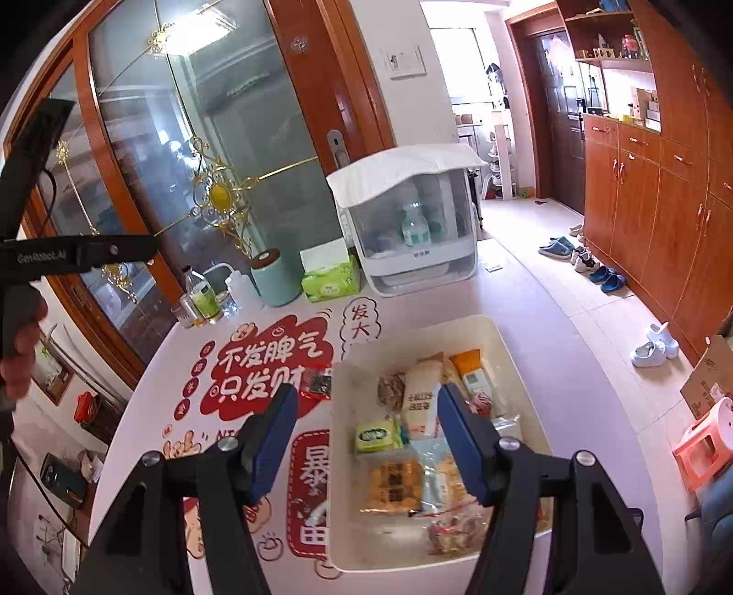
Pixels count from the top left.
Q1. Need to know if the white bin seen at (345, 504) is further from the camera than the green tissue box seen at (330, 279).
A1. no

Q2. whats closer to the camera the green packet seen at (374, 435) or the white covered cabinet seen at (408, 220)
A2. The nearer to the camera, of the green packet seen at (374, 435) and the white covered cabinet seen at (408, 220), is the green packet.

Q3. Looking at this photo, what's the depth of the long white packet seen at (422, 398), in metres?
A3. The estimated depth of the long white packet seen at (422, 398) from the camera is 0.375 metres.

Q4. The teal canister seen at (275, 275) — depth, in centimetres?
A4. The distance between the lens and the teal canister seen at (275, 275) is 69.2 centimetres.

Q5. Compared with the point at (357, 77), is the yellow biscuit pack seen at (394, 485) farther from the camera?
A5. no

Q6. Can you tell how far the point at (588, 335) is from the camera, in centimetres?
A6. From where the picture was taken, the point at (588, 335) is about 115.1 centimetres away.

